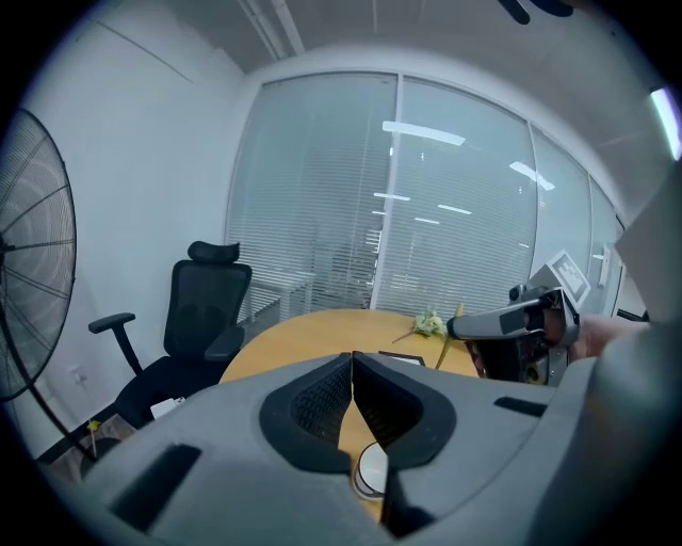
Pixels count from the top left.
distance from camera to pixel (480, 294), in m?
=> 0.806 m
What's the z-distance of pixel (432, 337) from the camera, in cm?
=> 62.1 cm
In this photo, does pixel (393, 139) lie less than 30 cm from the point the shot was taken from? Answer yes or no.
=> No
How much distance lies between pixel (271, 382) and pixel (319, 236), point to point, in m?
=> 0.876 m
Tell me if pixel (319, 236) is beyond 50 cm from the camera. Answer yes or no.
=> Yes
